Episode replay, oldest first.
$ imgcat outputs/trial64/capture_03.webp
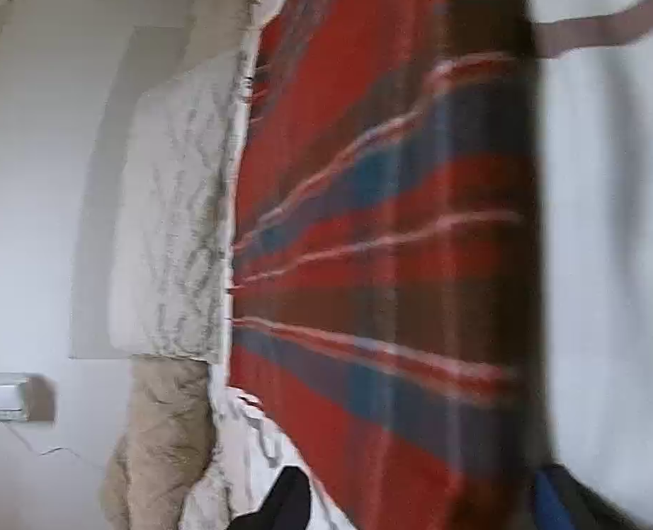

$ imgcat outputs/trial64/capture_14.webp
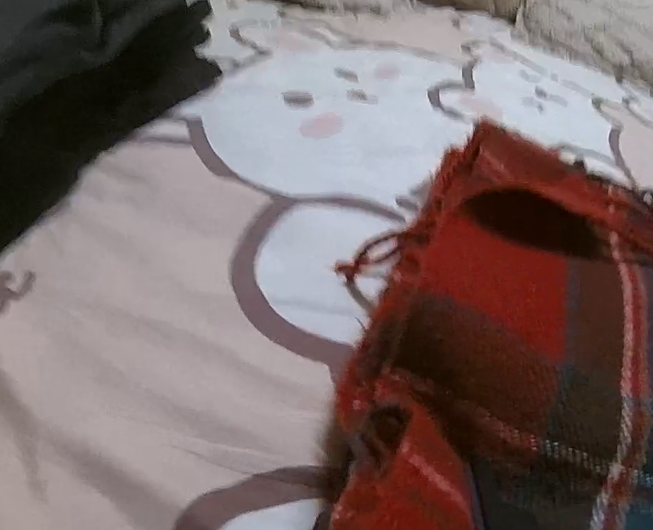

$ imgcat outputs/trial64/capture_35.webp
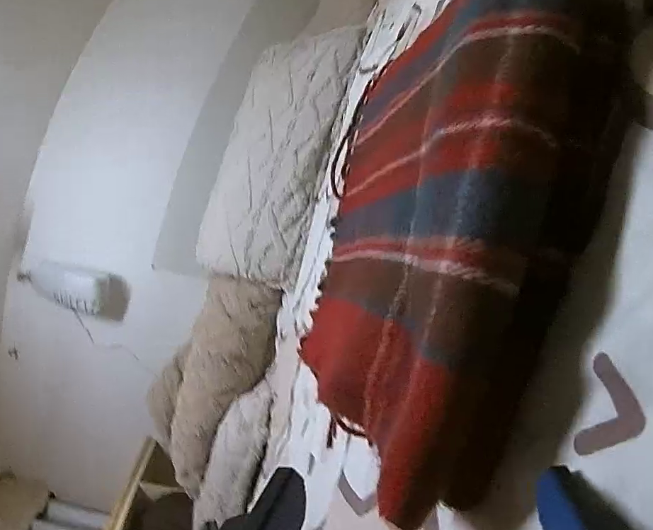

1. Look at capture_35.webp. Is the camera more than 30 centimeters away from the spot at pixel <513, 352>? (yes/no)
No
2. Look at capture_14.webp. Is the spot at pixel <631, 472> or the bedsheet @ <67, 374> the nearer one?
The spot at pixel <631, 472>
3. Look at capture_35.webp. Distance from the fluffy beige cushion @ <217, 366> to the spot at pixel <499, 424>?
Around 86 centimeters
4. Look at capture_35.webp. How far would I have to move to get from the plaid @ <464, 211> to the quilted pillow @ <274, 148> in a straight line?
Around 90 centimeters
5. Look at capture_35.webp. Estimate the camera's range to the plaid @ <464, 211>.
Around 11 centimeters
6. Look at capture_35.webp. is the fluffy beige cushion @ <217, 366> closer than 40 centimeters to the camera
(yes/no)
No
